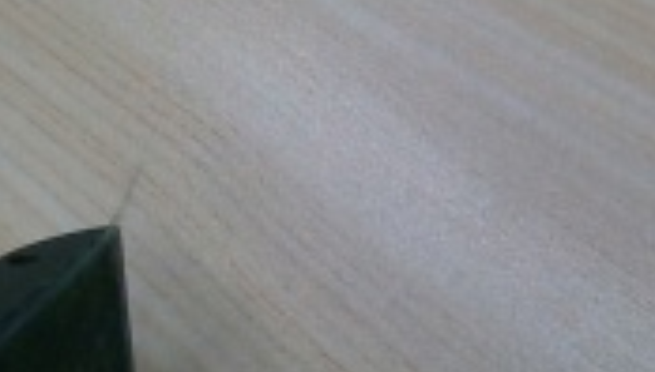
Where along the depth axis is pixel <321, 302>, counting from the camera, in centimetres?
Maybe 10.4 centimetres.
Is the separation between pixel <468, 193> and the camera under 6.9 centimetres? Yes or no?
no
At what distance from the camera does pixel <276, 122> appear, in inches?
About 4.6 inches from the camera.
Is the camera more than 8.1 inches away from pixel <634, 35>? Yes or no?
no
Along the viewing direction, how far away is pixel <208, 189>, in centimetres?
Maybe 11.4 centimetres.
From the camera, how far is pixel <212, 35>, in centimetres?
It's about 12.7 centimetres away.
